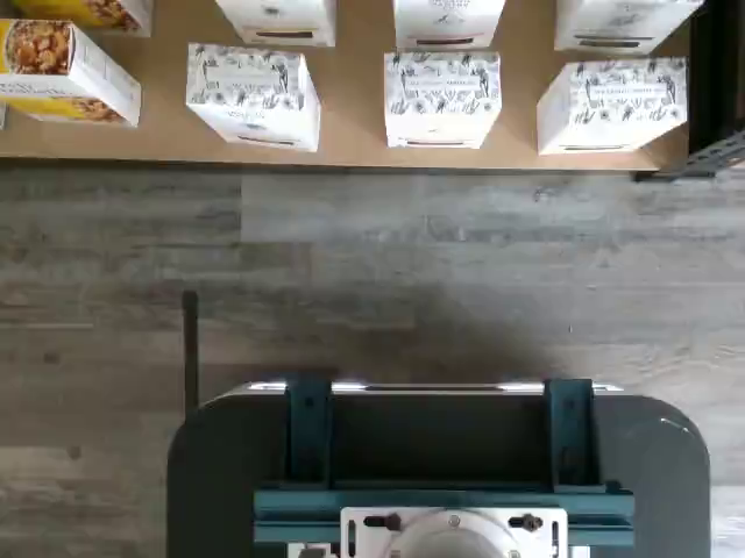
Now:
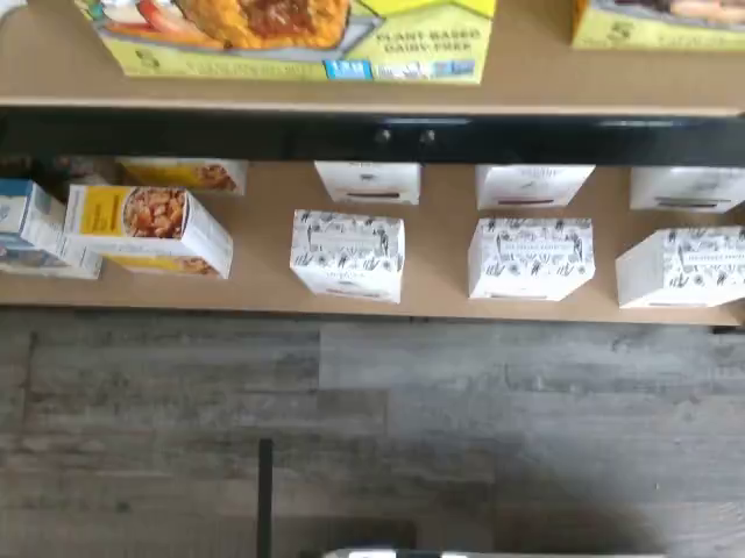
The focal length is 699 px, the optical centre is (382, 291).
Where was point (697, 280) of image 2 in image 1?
[603, 115]
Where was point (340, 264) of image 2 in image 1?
[239, 102]
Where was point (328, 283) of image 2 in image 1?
[236, 127]
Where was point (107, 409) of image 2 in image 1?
[28, 264]
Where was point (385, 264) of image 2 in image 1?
[286, 102]
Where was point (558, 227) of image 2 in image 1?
[464, 61]
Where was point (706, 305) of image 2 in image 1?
[622, 148]
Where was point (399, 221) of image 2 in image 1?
[300, 56]
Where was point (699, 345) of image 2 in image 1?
[620, 193]
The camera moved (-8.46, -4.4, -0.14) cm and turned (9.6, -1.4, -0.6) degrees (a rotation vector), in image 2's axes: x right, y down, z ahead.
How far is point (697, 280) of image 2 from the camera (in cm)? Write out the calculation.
Same point in image 1: (603, 115)
Lens distortion: small
Without the rotation = (603, 115) rotated by (-9.6, 1.4, 0.6) degrees = (617, 237)
Disparity in x = 617 - 697 = -80 px
Pixels from centre = 617 - 382 = 235 px
Depth = (focal length × move right - pixels from centre × move ahead) / disparity = (699 × (-8.46) - 235 × (-0.14)) / (-80) = (-5913.54 - (-32.9)) / (-80) = -5880.64 / (-80) = 73.5 cm
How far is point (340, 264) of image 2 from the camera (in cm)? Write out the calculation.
Same point in image 1: (239, 102)
Lens distortion: small
Without the rotation = (239, 102) rotated by (-9.6, 1.4, 0.6) degrees = (262, 223)
Disparity in x = 262 - 340 = -78 px
Pixels from centre = 262 - 382 = -120 px
Depth = (focal length × move right - pixels from centre × move ahead) / disparity = (699 × (-8.46) - (-120) × (-0.14)) / (-78) = (-5913.54 - 16.8) / (-78) = -5930.34 / (-78) = 76.0 cm
